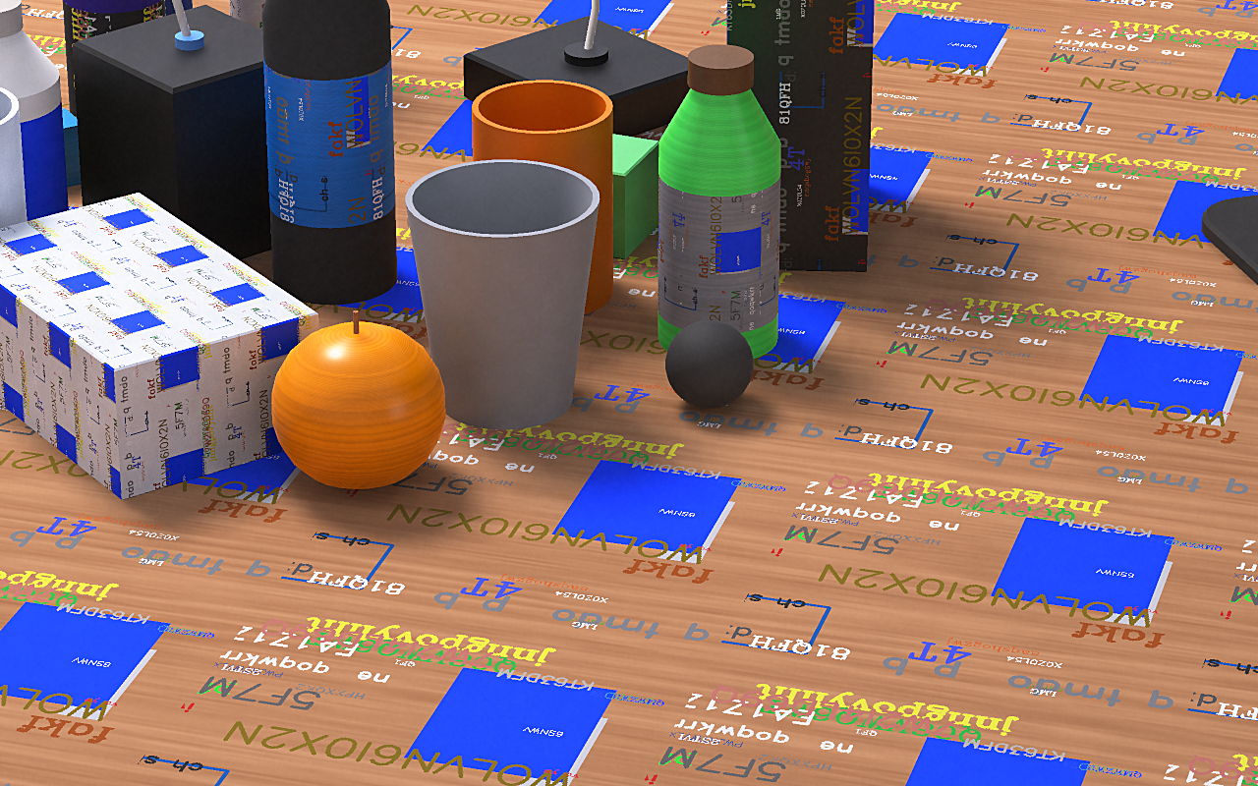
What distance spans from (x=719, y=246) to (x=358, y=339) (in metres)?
0.198

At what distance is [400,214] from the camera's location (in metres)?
2.076

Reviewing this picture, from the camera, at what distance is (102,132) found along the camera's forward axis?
2.021m

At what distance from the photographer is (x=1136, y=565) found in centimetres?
174.8

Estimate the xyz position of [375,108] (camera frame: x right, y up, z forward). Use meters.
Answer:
(-0.119, 0.133, 1.948)

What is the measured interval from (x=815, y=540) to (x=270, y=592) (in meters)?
0.233

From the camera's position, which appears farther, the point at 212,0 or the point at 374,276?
the point at 212,0

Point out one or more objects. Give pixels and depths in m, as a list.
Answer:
- box (141, 344): 1.795 m
- cup (504, 285): 1.820 m

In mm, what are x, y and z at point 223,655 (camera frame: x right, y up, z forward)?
(-164, -106, 1680)

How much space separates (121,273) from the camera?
1.861 metres

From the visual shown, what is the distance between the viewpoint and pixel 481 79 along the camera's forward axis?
7.201 ft

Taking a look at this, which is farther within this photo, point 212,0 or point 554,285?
point 212,0

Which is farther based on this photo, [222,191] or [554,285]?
[222,191]

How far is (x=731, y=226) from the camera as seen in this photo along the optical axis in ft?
6.209

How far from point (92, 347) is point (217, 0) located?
589 mm

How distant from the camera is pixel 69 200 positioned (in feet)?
6.863

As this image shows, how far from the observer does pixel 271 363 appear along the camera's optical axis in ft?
5.969

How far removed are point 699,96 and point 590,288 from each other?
12.9 cm
